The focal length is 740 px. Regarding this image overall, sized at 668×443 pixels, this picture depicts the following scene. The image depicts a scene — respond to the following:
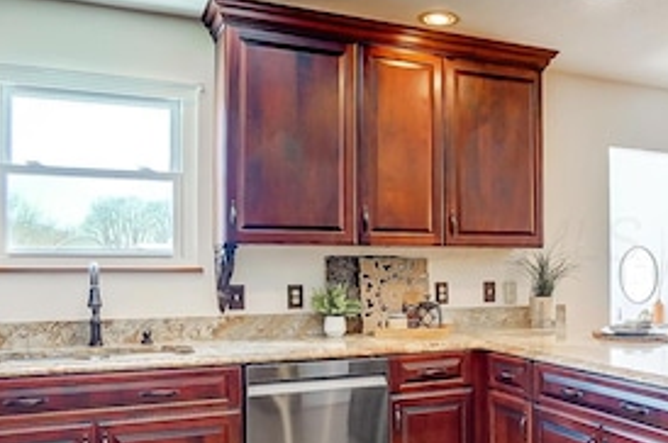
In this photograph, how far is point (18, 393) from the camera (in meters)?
2.97

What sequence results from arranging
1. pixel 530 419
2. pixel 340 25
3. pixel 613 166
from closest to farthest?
pixel 530 419 → pixel 340 25 → pixel 613 166

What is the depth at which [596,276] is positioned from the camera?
4.43 meters

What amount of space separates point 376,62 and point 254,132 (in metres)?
0.70

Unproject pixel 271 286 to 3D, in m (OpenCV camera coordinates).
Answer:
(-0.28, 0.33, 3.85)

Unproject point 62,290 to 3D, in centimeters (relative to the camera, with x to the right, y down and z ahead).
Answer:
(-117, 31, 362)

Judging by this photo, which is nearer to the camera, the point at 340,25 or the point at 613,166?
the point at 340,25

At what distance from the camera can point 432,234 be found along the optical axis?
371cm

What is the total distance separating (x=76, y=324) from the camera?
11.8 ft

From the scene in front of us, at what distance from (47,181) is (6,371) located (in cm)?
101

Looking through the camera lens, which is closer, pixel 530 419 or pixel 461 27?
pixel 530 419

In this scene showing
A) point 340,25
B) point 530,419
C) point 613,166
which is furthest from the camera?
point 613,166

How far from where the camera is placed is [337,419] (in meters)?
3.25

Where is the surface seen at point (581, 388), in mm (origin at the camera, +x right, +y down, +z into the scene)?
(945, 639, 2682)

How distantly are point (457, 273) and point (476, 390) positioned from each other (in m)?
0.86

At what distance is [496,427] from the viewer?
3.32 metres

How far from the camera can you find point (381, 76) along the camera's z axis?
368 centimetres

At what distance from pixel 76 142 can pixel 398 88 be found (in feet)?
4.91

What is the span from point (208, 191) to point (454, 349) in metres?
1.42

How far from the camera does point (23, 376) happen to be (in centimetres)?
297

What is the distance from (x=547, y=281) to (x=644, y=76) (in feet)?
4.76

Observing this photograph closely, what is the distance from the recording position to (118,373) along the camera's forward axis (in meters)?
3.05
